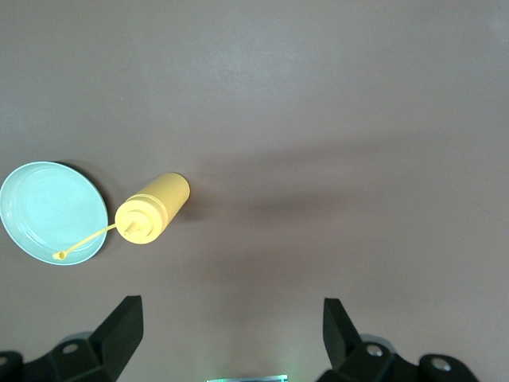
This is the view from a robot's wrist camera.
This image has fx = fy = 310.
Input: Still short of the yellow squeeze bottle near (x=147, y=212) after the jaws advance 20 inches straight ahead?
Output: No.
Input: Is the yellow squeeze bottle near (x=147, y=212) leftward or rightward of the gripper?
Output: left
